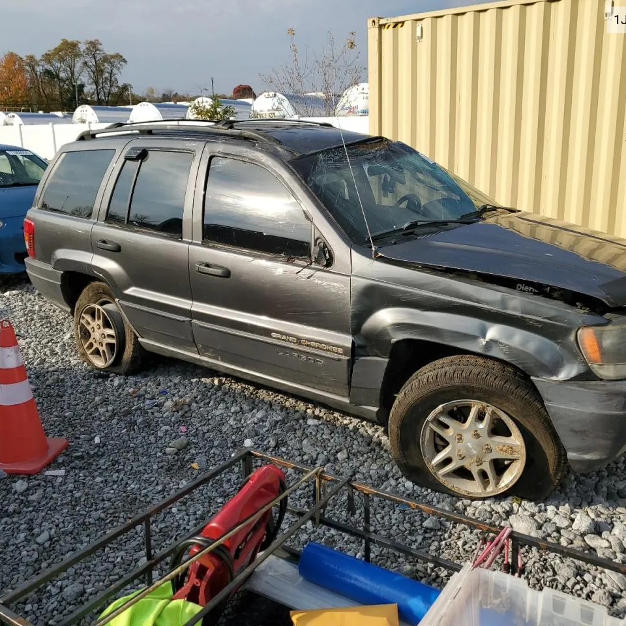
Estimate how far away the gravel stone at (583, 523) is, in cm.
305.7
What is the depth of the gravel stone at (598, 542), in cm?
296.1
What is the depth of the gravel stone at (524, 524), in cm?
307.0
